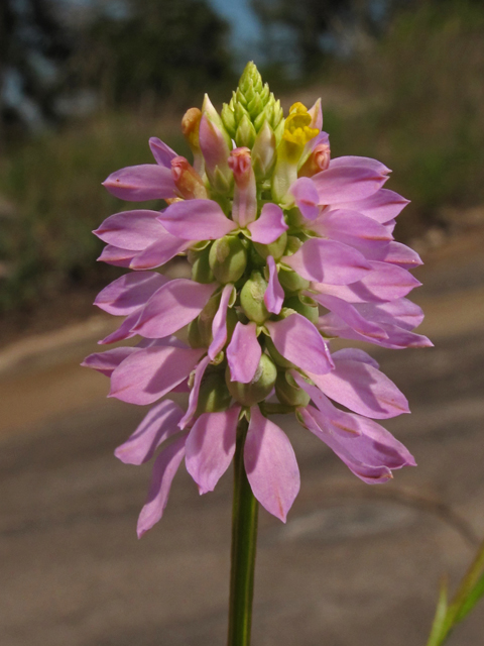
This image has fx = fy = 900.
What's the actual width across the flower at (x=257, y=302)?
2.2 centimeters
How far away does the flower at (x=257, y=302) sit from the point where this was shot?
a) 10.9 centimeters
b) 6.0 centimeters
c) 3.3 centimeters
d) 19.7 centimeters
b
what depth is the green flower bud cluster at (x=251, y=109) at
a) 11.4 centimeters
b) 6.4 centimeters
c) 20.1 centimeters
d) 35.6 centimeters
b
